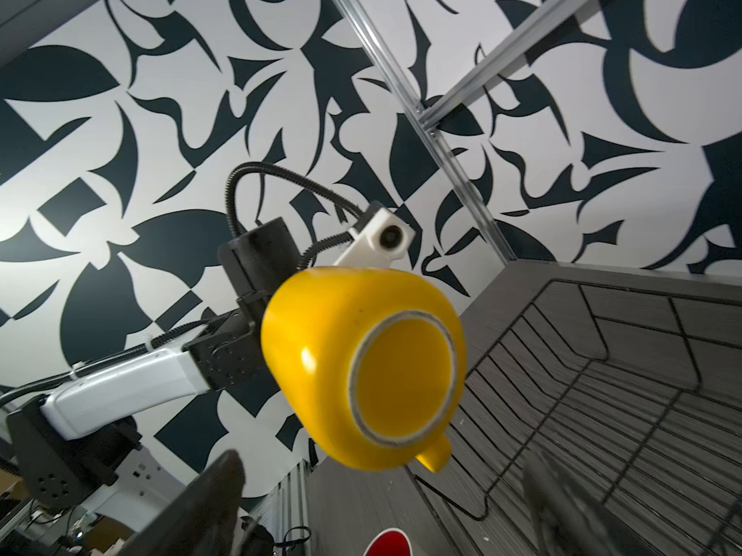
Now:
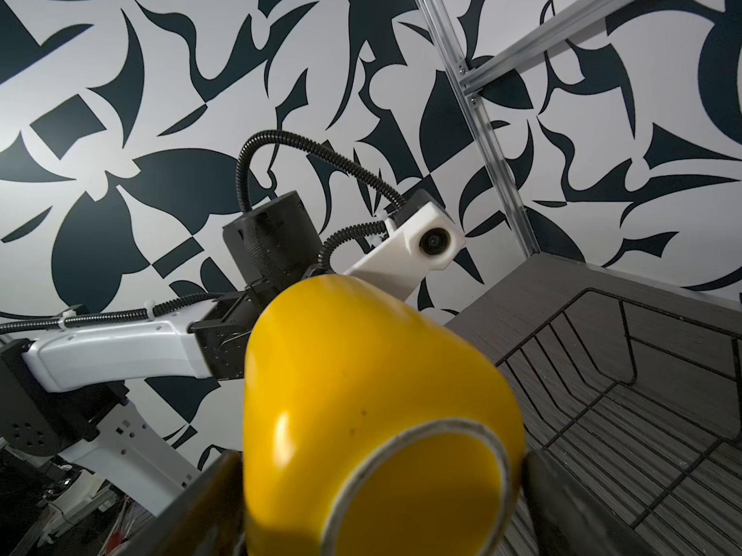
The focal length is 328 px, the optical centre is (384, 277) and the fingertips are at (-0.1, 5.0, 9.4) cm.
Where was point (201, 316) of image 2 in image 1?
[193, 337]
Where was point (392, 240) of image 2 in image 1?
[357, 242]
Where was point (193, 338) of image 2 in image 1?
[188, 355]
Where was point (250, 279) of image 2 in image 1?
[241, 293]
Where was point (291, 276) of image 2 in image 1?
[281, 280]
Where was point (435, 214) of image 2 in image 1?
[387, 215]
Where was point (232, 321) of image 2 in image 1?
[220, 331]
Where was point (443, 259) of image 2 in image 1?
[399, 250]
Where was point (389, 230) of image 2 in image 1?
[354, 236]
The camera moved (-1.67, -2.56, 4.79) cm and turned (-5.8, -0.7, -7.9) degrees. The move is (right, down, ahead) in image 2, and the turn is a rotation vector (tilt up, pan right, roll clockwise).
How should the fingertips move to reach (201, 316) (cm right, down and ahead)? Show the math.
Same point in image 1: (193, 337)
Lens distortion: small, but non-square pixels can throw off triangulation
Depth by eye ≈ 29.1 cm
Right of the camera ≈ -16.2 cm
Down from the camera ≈ 3.2 cm
Offset = (right, down, depth) - fingertips = (-16.2, 3.2, 29.1) - (-0.1, 5.0, 9.4) = (-16.1, -1.8, 19.7) cm
Between the fingers? no
